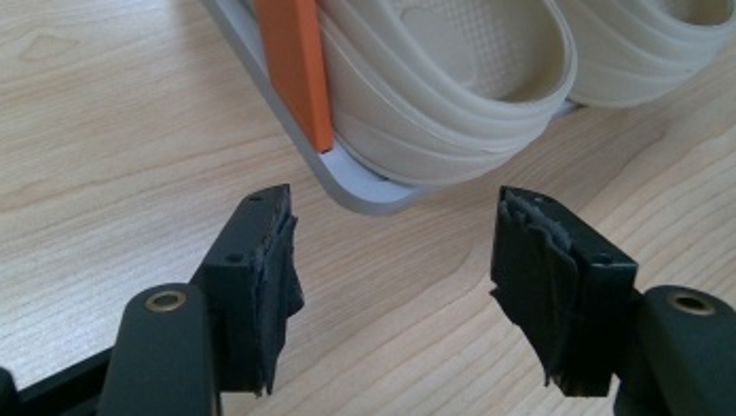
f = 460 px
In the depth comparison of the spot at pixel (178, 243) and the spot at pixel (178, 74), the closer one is the spot at pixel (178, 243).
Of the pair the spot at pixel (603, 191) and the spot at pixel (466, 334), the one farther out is the spot at pixel (603, 191).
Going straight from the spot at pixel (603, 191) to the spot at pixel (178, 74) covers 20.5cm.
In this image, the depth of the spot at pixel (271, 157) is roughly 18.4cm.
